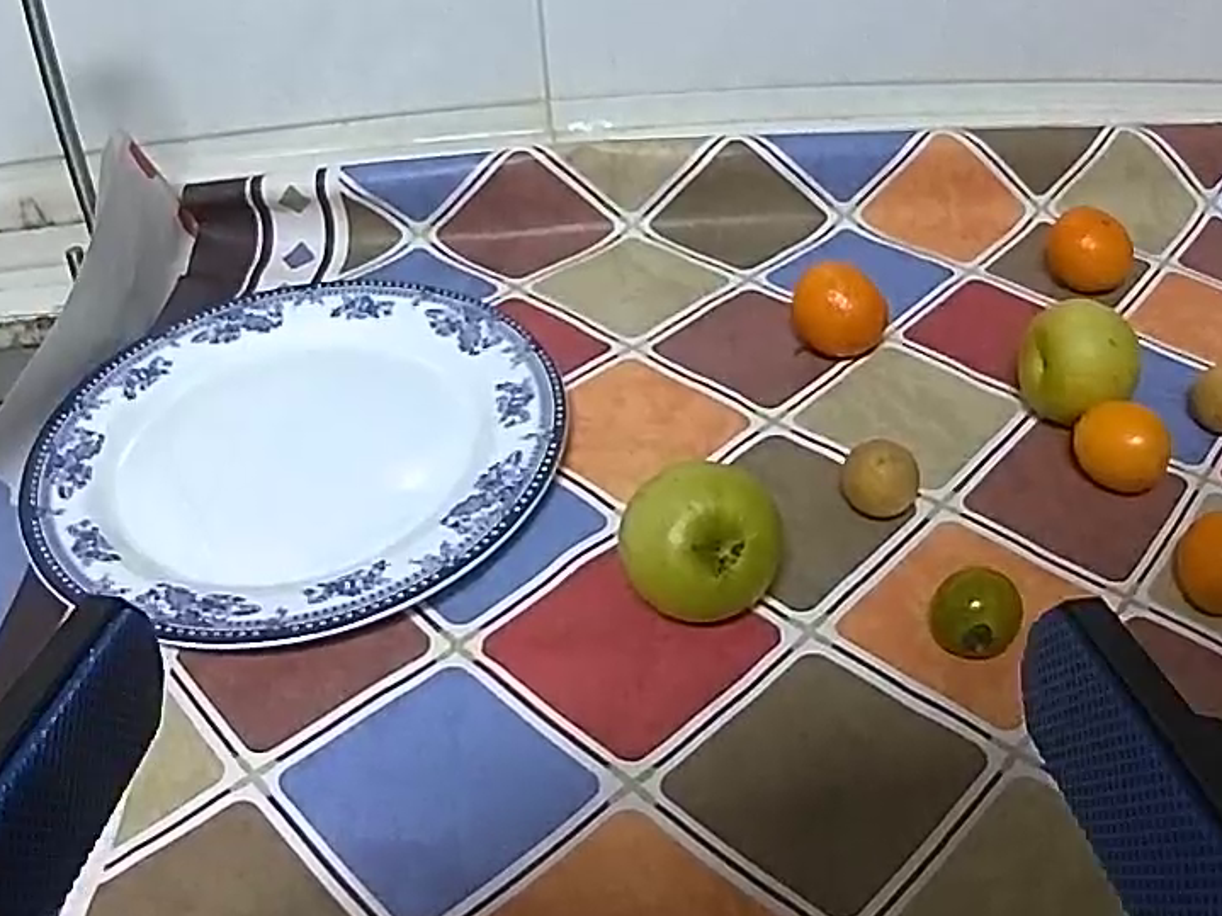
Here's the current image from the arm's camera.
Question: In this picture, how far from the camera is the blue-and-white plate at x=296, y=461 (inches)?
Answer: I'd say 15.6 in.

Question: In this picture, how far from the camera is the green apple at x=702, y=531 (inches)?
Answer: I'd say 11.9 in.

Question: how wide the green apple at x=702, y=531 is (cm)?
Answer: 5.0 cm or so.

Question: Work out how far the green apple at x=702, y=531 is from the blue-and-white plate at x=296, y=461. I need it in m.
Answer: It's about 0.176 m.

